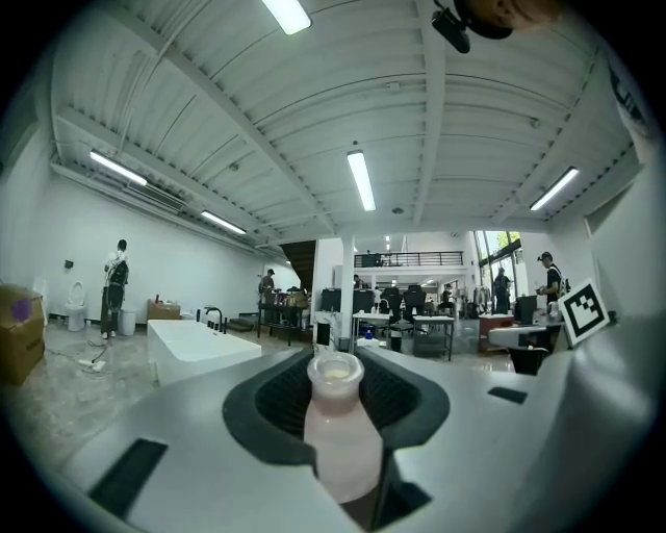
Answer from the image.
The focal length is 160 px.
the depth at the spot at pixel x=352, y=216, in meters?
~3.506 m
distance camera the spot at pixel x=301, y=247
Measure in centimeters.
~481.0 cm
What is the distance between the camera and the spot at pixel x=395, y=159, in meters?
~1.857 m
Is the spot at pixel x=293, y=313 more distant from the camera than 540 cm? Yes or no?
no
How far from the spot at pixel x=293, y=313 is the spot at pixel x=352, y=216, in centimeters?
~279.1 cm
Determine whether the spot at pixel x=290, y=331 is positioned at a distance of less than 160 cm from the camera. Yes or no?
no
